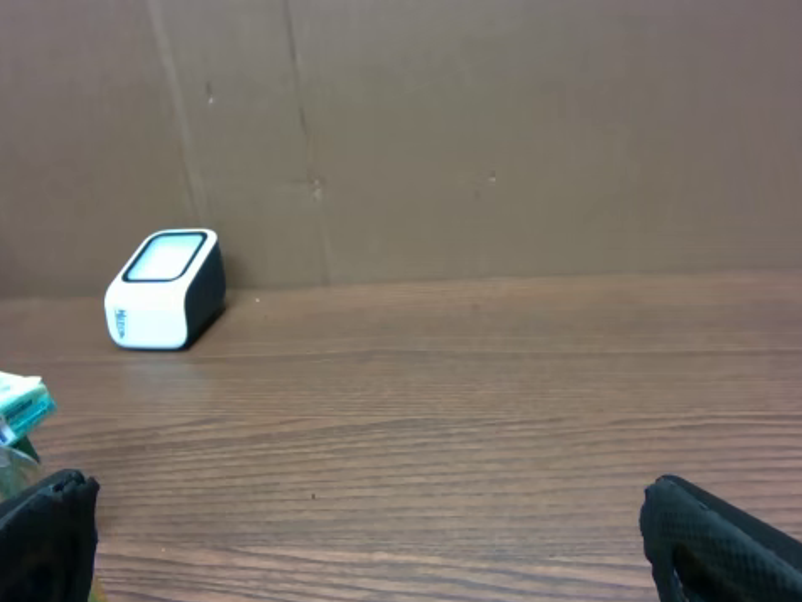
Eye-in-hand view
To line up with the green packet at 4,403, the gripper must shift left.
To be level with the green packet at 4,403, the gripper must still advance 16 cm.
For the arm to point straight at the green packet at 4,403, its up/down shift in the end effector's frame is 9 cm down.
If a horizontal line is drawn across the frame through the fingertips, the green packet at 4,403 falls above it.
